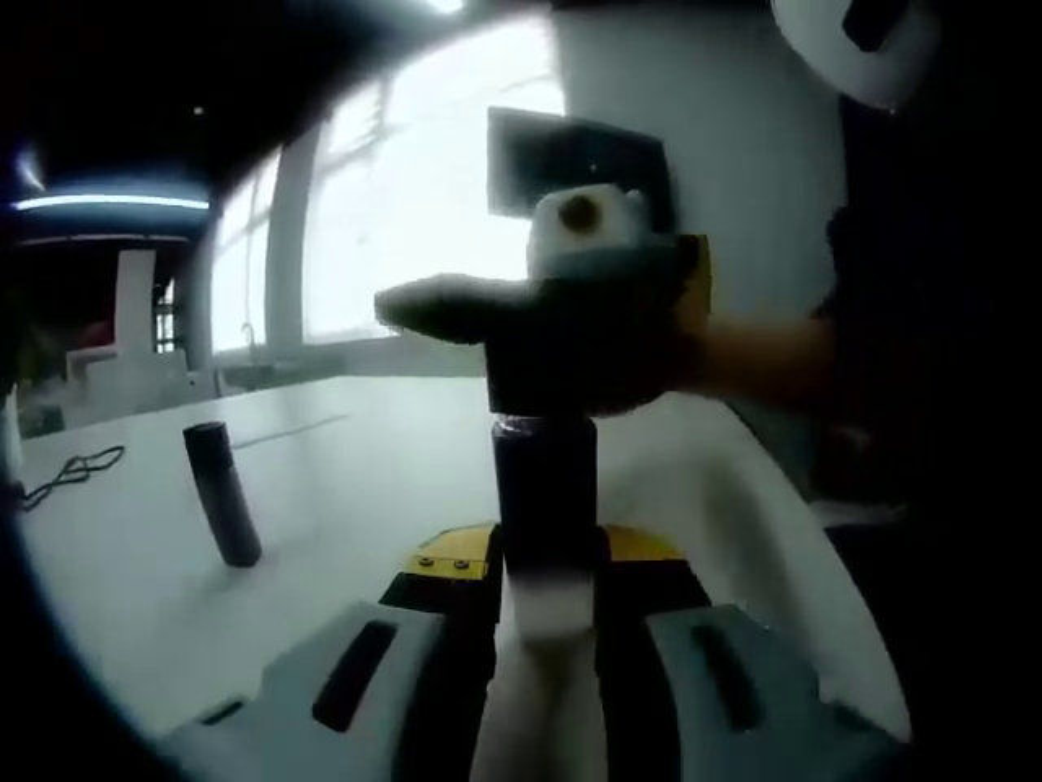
Measured across, the dark cylinder at (544, 455) comes to three centimetres.
